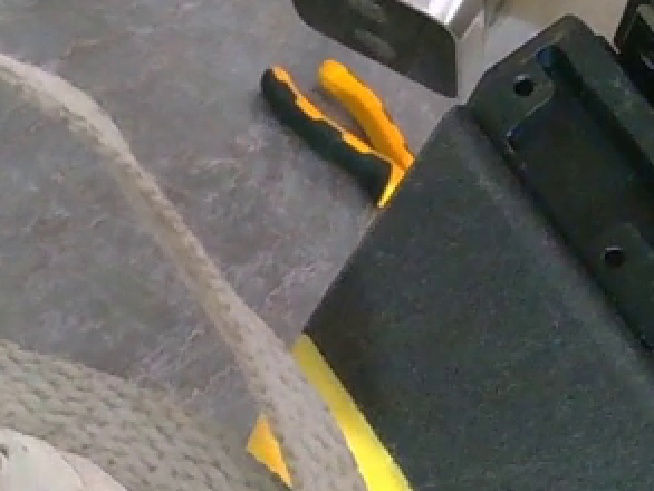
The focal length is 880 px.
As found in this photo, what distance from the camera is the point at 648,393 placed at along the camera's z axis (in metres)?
0.10

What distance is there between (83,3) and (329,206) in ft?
0.51

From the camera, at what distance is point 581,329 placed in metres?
0.10

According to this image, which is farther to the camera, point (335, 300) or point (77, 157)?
point (77, 157)

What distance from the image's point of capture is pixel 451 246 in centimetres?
10.9

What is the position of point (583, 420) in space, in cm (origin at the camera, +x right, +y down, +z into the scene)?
(3.1, 2.1, 10.3)

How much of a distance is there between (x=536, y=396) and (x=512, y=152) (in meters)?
0.03

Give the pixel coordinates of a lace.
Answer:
[217,344]

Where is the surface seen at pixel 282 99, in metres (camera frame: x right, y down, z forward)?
(-0.021, -0.069, 0.418)

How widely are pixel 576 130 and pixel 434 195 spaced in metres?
0.02

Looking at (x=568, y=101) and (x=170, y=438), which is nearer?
(x=170, y=438)

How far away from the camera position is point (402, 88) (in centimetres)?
49.5

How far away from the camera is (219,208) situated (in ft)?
1.18

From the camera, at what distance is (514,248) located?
4.21 inches

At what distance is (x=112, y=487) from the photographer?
0.21 metres

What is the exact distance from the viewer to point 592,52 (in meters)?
0.12

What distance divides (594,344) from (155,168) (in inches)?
11.07

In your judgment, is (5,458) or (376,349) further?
(5,458)
